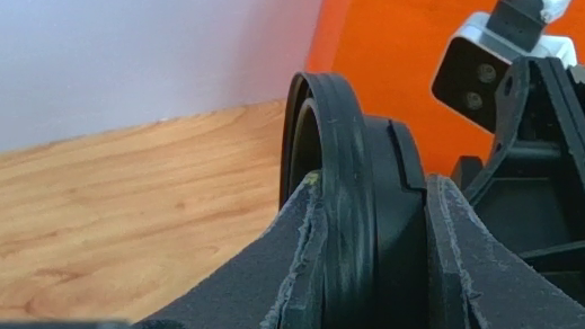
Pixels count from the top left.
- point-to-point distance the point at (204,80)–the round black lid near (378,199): 580mm
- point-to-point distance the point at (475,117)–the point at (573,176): 95mm
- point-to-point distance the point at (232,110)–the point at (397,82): 202mm
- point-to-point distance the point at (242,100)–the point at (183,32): 122mm
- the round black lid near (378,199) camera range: 128mm
